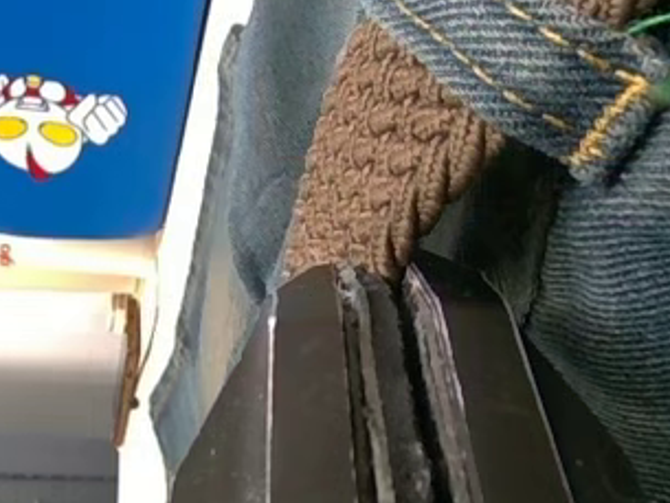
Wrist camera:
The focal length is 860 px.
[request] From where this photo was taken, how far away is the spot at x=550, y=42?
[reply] approximately 77 mm
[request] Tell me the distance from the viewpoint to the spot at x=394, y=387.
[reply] approximately 70 mm
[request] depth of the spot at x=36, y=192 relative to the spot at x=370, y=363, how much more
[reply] approximately 650 mm
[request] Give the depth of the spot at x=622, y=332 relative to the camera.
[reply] approximately 89 mm
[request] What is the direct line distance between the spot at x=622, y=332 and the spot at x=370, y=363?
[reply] approximately 32 mm
